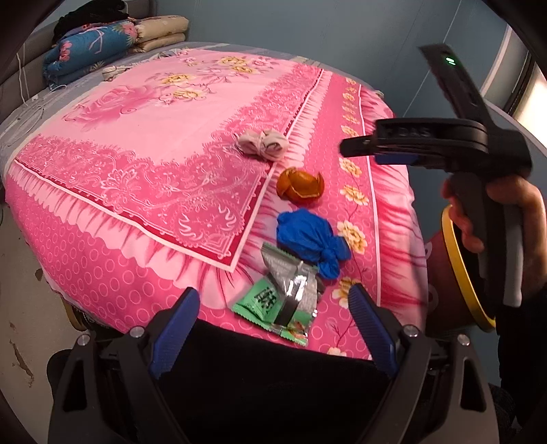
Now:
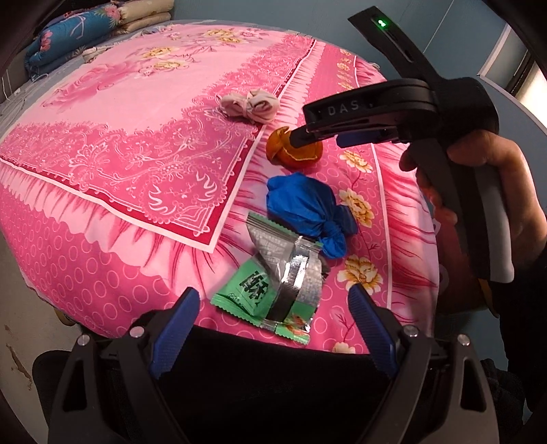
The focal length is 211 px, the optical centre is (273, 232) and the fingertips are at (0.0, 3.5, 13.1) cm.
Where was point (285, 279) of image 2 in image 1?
[289, 293]
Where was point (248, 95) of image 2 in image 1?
[261, 134]
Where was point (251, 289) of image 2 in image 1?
[263, 300]
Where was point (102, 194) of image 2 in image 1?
[136, 217]
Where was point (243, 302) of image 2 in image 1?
[256, 310]
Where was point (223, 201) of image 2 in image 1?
[241, 231]
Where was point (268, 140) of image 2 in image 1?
[279, 179]
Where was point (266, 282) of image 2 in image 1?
[275, 295]
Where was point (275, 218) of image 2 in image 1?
[283, 247]
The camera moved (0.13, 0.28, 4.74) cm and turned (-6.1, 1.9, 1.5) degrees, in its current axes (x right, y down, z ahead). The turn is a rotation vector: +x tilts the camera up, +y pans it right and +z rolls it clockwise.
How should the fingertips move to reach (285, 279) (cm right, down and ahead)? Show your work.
Match in image 1: (289, 293)
Lens distortion: too large to triangulate
Depth by eye ≈ 12.8 cm
Right of the camera = (x - centre x) * depth / focal length = (285 - 273) * 12.8 / 211 = 0.7 cm
Down from the camera = (y - centre y) * depth / focal length = (279 - 232) * 12.8 / 211 = 2.9 cm
Offset = (right, down, depth) - fingertips = (0.7, 2.9, 12.8) - (0.0, 3.5, 13.1) = (0.7, -0.6, -0.3) cm
Would closing now pinch that exact spot? yes
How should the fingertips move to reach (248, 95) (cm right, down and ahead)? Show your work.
Match in image 1: (261, 134)
Lens distortion: too large to triangulate
Depth by eye ≈ 25.7 cm
Right of the camera ≈ -3.6 cm
Down from the camera ≈ -19.9 cm
Offset = (right, down, depth) - fingertips = (-3.6, -19.9, 25.7) - (0.0, 3.5, 13.1) = (-3.6, -23.4, 12.6) cm
Would closing now pinch that exact spot? no
